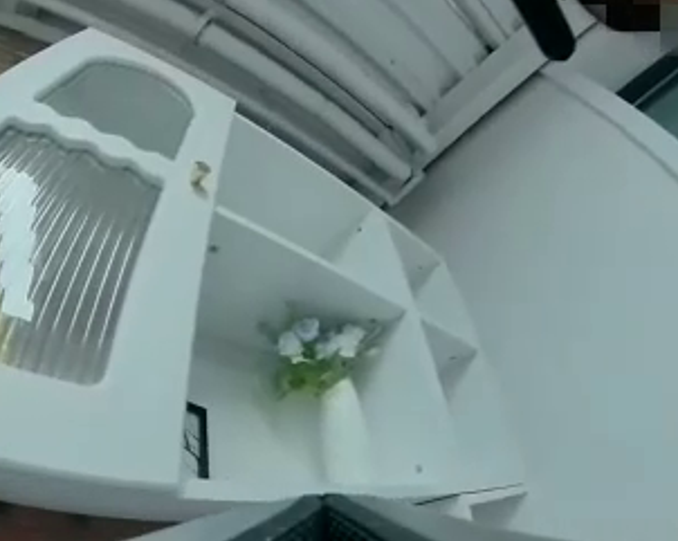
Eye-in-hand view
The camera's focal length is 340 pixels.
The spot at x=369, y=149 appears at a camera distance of one thousand three hundred thirty-one millimetres.
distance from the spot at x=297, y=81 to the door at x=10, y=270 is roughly one thousand one hundred forty-six millimetres
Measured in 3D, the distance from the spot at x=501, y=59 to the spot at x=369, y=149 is seven hundred ninety-eight millimetres.
